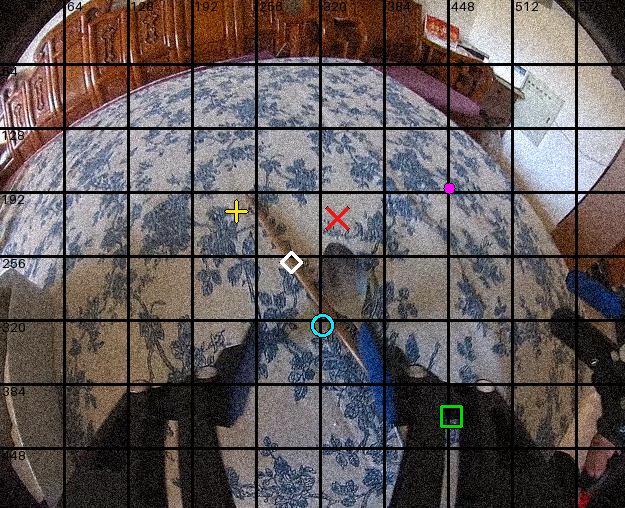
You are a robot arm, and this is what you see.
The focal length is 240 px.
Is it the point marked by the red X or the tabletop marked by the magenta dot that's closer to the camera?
the point marked by the red X
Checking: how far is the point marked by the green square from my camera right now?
6.2 centimetres
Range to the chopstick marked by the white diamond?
15.4 centimetres
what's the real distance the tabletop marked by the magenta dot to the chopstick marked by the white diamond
18.4 centimetres
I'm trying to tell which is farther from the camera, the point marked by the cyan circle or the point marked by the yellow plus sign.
the point marked by the yellow plus sign
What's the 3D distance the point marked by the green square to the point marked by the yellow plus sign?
18.0 centimetres
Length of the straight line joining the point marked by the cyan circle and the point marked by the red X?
8.1 centimetres
